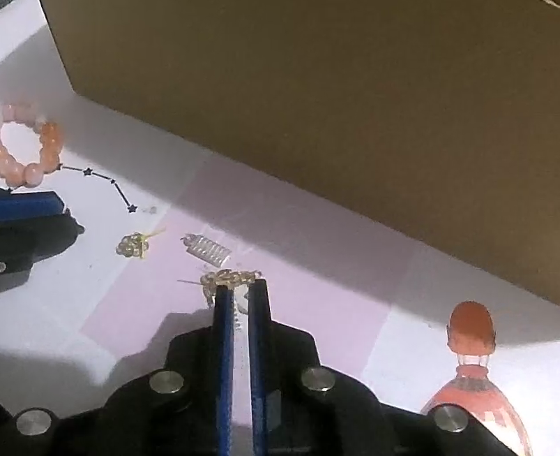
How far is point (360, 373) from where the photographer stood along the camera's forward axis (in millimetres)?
141

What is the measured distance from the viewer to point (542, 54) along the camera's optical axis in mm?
79

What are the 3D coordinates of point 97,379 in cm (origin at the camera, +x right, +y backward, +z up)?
(-6.2, -13.4, -5.4)

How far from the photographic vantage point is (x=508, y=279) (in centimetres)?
15.8

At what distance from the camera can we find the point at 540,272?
0.144 metres

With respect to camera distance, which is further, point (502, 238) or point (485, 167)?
point (502, 238)

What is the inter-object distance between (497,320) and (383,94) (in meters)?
0.100

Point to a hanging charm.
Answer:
(230, 280)

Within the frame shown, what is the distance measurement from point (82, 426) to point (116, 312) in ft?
0.269

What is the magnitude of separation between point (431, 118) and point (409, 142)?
0.014 meters

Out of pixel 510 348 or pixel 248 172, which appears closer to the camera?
pixel 510 348

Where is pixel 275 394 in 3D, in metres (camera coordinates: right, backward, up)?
(0.000, -0.080, -0.033)

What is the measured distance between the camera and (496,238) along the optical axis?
0.142 meters

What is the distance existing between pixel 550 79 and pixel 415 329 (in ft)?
0.321

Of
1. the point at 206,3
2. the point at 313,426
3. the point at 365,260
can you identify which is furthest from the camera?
the point at 365,260

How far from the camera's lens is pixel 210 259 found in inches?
6.31

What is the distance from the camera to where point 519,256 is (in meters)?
0.142

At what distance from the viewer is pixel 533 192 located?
0.379 feet
